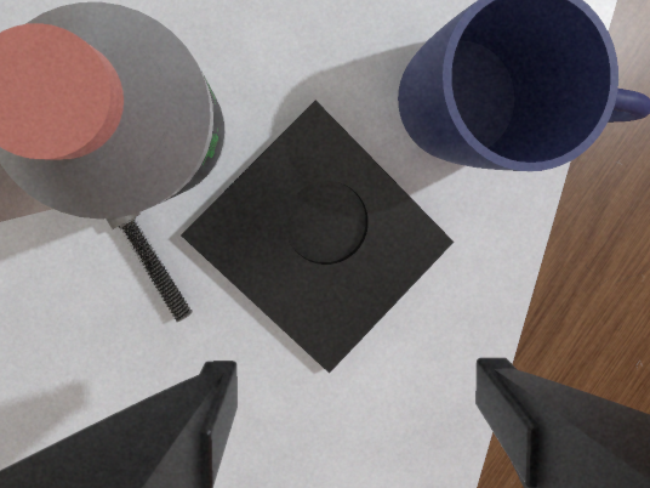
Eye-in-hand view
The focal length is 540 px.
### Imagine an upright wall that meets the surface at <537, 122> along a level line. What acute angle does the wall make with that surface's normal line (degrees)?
87

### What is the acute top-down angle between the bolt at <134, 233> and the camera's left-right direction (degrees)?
61

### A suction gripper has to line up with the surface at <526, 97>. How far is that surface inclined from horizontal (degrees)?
84

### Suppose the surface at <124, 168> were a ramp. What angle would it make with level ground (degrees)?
57

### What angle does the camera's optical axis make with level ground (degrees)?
78

